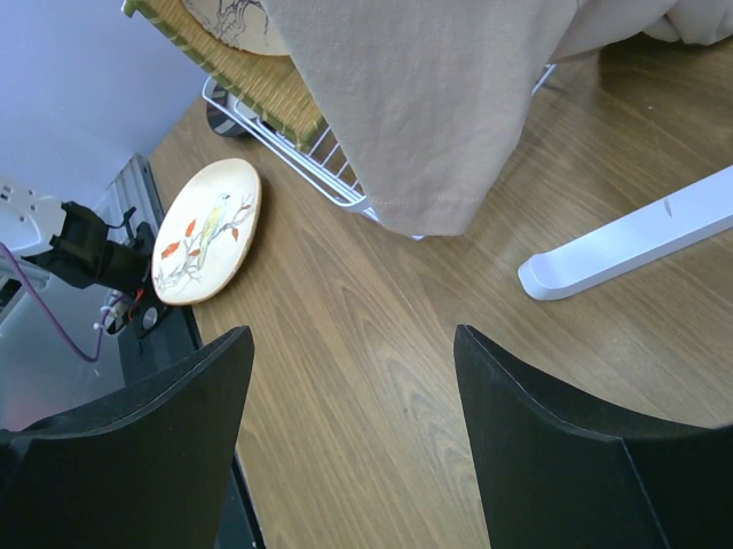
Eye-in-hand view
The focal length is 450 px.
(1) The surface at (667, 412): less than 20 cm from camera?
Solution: Nope.
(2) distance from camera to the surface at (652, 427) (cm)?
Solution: 6.7 cm.
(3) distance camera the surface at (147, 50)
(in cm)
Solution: 71.3 cm.
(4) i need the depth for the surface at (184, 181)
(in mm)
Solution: 682 mm.
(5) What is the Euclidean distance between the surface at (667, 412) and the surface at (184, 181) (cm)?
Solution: 66.0 cm.
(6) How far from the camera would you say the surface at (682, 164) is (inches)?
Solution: 11.8 in.
